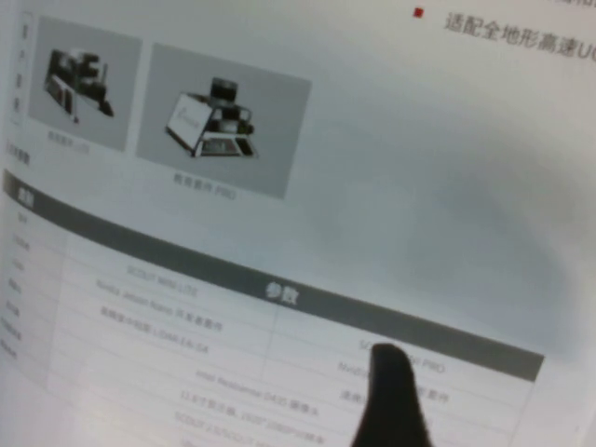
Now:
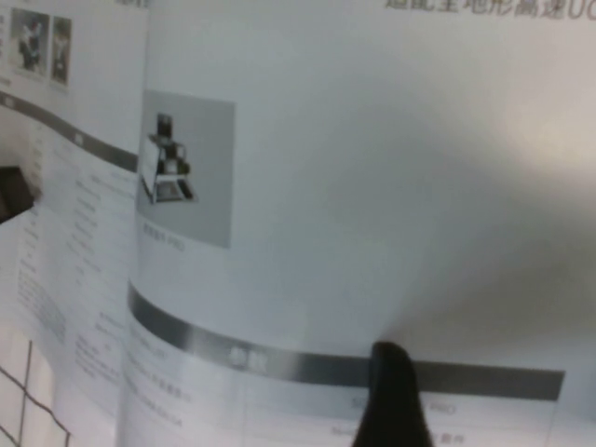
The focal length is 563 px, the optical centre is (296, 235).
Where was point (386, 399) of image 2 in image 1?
on the gripper
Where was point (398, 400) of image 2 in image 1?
on the gripper
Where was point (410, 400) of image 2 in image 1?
on the gripper
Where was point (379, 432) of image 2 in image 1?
on the gripper
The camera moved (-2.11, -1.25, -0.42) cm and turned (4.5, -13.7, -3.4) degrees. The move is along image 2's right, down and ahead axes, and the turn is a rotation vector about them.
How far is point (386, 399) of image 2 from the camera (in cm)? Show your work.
Same point in image 1: it moves with the camera, so can't triangulate
Estimated depth ≈ 9.2 cm
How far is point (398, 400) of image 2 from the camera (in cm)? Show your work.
Same point in image 1: it moves with the camera, so can't triangulate
Estimated depth ≈ 9.2 cm
